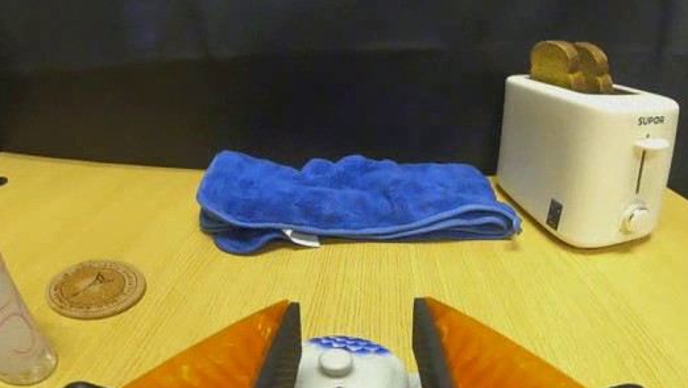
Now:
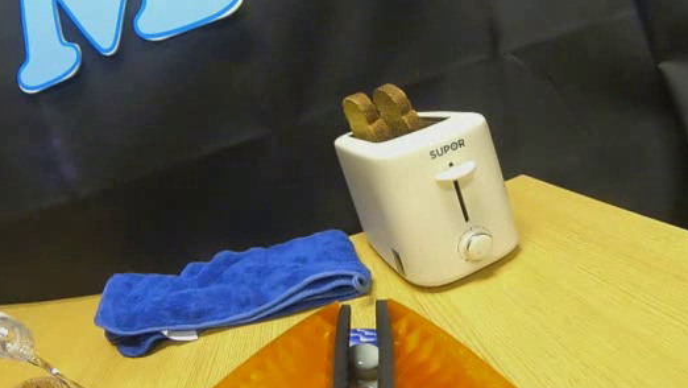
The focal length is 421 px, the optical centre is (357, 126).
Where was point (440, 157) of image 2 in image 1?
[643, 126]
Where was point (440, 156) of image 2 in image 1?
[644, 125]
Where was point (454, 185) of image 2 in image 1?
[642, 156]
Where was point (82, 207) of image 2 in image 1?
[209, 73]
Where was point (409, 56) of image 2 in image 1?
[583, 25]
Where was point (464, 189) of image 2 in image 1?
[647, 162]
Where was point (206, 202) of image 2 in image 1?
[350, 102]
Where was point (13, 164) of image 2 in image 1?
[144, 9]
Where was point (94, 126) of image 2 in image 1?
out of view
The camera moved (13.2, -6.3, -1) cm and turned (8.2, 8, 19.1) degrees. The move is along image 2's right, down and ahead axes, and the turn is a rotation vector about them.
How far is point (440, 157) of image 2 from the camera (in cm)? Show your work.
Match in image 1: (643, 126)
Lens distortion: too large to triangulate
Depth by eye ≈ 36.1 cm
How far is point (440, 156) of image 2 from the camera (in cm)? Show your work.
Match in image 1: (644, 125)
Lens distortion: too large to triangulate
Depth by eye ≈ 36.1 cm
